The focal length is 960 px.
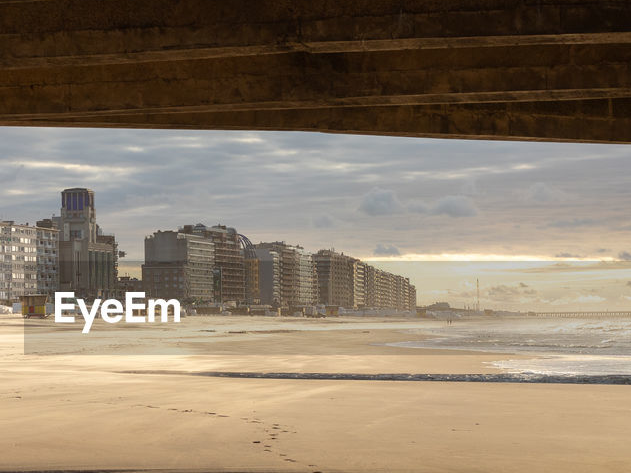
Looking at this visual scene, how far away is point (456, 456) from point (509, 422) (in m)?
4.24

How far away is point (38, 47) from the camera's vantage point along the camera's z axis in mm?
8974

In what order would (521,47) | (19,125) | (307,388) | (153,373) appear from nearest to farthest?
(521,47), (19,125), (307,388), (153,373)

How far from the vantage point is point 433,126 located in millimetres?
13442

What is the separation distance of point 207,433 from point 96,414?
3.28m

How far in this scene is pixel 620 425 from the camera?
1780 cm

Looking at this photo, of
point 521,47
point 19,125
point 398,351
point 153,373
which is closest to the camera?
point 521,47

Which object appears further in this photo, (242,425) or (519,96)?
(242,425)

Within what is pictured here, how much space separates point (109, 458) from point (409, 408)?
803 centimetres

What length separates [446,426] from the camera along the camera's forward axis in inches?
674

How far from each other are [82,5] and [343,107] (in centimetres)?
487

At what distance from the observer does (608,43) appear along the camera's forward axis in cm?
992

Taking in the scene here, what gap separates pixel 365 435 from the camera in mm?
15869

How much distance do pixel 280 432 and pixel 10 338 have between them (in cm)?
3829

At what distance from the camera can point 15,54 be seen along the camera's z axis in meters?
9.03

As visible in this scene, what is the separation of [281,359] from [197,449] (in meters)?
21.8

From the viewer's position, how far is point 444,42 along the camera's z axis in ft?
28.5

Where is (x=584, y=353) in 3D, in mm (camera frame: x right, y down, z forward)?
(11601, 5132, 43010)

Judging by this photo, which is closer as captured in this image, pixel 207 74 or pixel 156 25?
pixel 156 25

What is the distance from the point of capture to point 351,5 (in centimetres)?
870

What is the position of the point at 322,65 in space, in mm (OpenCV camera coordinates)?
(62, -1892, 10961)

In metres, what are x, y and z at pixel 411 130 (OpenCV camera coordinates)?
(1.29, -1.43, 13.48)

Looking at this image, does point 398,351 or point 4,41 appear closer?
point 4,41
